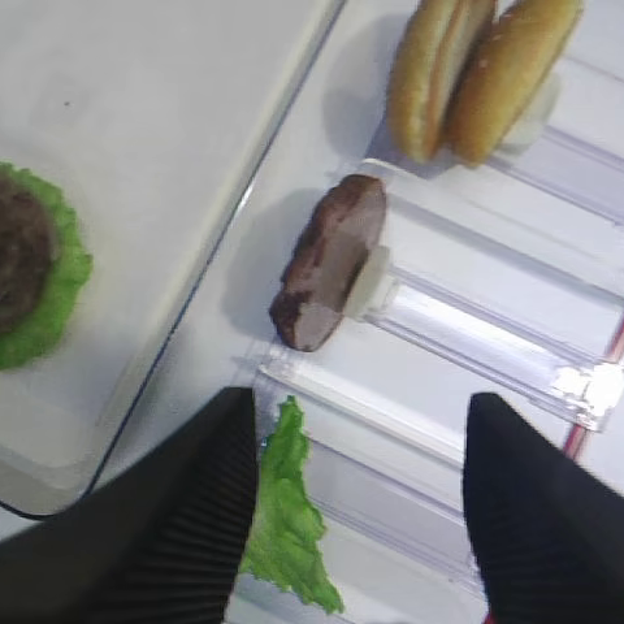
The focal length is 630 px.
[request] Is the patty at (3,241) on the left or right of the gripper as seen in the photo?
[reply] Left
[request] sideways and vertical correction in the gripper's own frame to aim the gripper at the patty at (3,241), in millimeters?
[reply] 184 mm to the left and 27 mm down
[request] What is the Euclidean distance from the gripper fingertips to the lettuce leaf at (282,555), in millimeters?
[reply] About 188 mm
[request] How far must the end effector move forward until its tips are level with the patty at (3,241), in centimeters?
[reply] About 20.8 cm
